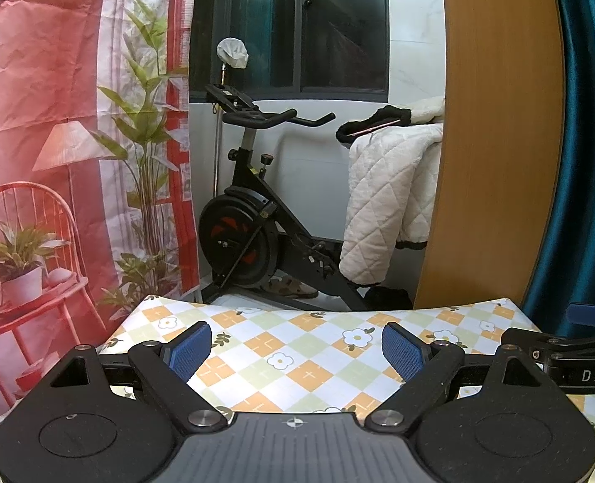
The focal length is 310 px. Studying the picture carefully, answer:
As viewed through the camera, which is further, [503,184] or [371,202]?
[371,202]

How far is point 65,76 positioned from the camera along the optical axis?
0.586m

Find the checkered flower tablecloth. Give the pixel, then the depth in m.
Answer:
(302, 371), 0.478 m

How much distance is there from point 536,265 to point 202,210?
1422 mm

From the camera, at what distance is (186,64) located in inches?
37.96

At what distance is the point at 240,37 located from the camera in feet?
5.160

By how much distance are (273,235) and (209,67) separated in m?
1.116

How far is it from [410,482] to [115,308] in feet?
3.630

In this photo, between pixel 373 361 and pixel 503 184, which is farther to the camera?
pixel 503 184

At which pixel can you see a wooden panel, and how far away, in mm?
[493,138], 598 mm

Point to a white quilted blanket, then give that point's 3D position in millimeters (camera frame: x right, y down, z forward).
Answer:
[385,204], at (262, -110, 894)

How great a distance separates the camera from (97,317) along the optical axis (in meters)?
0.857

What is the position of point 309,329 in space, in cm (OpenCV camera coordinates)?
(2.3, 17.0, 58.6)

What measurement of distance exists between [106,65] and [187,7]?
16.36 inches

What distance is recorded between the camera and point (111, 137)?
792 millimetres

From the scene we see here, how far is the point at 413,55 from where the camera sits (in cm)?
108.3

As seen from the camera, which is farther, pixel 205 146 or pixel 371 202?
pixel 205 146

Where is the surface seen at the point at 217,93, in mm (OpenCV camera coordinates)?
(-333, -626, 1176)

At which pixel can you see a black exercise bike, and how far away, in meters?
(253, 230), 1.360 meters

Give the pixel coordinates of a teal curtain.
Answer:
(593,138)

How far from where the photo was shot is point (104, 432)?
47 mm

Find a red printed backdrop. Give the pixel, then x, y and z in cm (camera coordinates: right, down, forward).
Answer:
(54,138), at (-65.7, -28.8, 61.6)

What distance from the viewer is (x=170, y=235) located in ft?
3.623
